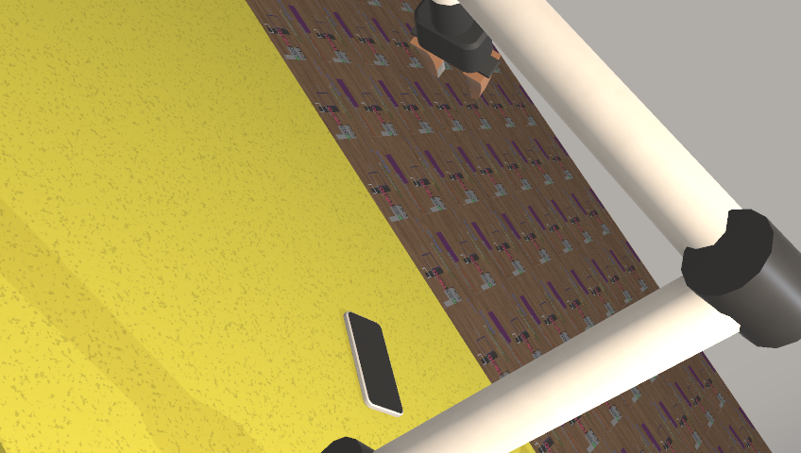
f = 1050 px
- How far is the phone at (372, 364) from where the picture was taken?
- 1.31 m.
- How far is point (73, 26) from where the picture was taken?
- 1.25 m.
- How far is point (367, 375) from where the picture was taken?
- 1.29 m.
- How far is point (290, 279) from where the picture was taken?
- 1.30 m.
- How far is point (610, 81) from where the picture was taken?
- 0.88 m.
- How far is point (426, 327) from where the picture was taken?
- 1.50 m.
- Distance of point (73, 26) relative to point (383, 315)?
- 0.54 m.
- Point (426, 327) to the phone at (372, 364), how far?
- 0.20 m.
